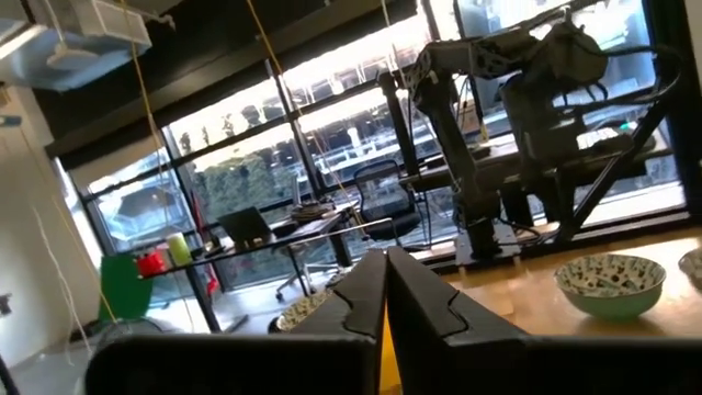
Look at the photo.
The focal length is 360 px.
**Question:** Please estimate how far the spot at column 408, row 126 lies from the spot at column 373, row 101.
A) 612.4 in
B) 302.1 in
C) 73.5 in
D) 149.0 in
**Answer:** C

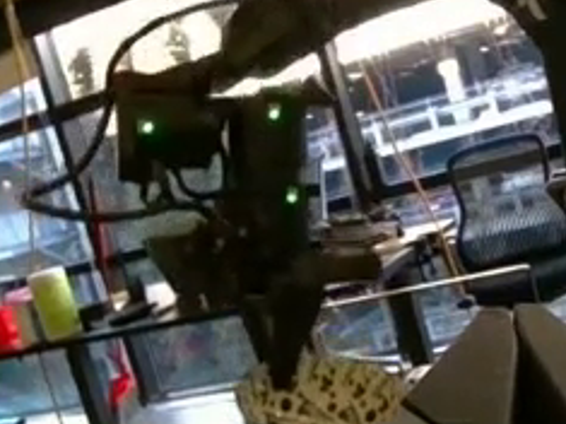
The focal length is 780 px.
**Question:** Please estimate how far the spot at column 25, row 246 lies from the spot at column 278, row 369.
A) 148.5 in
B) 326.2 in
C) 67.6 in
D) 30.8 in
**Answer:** A

